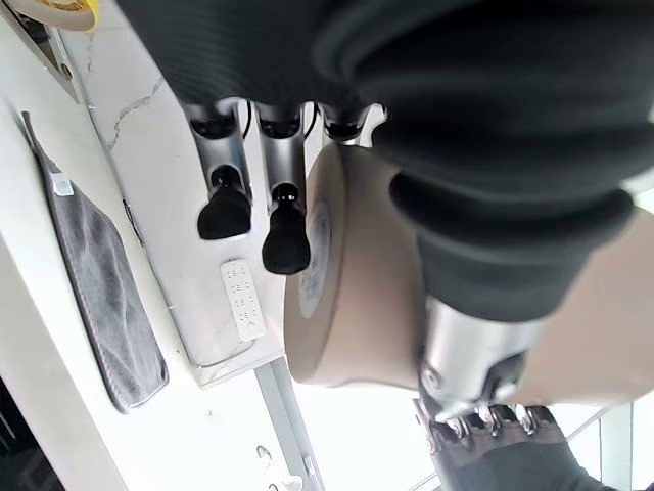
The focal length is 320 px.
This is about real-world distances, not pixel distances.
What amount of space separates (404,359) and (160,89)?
846 millimetres

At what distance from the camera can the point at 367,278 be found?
95 mm

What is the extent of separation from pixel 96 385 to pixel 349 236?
0.300 metres

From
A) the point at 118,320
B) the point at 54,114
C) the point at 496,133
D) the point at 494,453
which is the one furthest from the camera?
the point at 54,114

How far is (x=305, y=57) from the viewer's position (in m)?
0.060

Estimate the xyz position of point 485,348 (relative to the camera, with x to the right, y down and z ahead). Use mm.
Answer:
(38, 20, 77)

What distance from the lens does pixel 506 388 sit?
0.306 ft

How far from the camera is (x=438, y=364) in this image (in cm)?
8.9

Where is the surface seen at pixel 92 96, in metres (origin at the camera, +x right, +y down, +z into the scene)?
(-0.504, -0.357, 0.661)

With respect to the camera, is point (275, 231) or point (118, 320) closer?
point (275, 231)

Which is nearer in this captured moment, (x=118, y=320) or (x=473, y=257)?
(x=473, y=257)

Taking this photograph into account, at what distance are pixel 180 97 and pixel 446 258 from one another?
8.2 cm

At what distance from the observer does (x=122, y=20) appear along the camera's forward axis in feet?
2.192

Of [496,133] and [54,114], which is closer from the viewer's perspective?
[496,133]

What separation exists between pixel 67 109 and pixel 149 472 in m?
0.543

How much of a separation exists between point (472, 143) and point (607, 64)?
18 millimetres

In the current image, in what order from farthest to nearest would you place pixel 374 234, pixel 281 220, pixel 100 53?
pixel 100 53 → pixel 281 220 → pixel 374 234

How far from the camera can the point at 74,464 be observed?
9.43 inches

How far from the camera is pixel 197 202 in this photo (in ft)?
2.487

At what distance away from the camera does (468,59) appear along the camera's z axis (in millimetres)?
44

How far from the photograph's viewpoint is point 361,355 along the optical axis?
103mm

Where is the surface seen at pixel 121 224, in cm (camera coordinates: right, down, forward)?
(-39.2, -7.6, 58.8)

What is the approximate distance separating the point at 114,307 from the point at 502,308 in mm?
416
